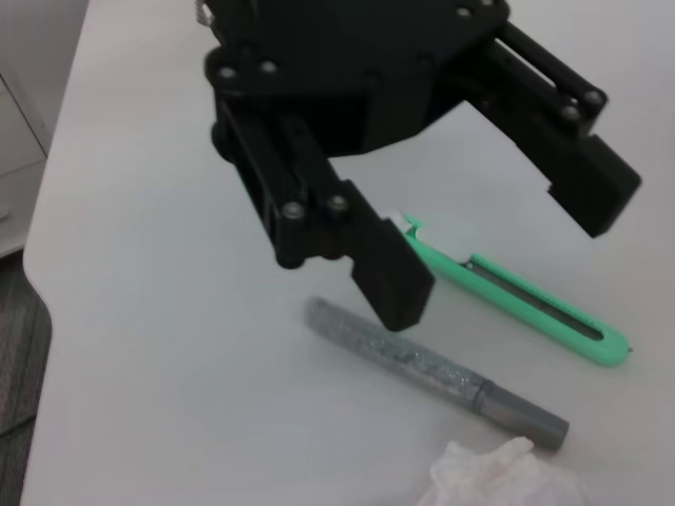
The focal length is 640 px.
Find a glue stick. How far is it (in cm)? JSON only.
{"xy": [432, 369], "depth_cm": 24.9}
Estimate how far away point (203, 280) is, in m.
0.311
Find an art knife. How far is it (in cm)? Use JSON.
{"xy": [518, 300], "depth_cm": 27.5}
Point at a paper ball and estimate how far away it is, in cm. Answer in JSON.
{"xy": [496, 481], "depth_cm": 22.9}
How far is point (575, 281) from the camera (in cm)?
28.6
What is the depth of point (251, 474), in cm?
24.2
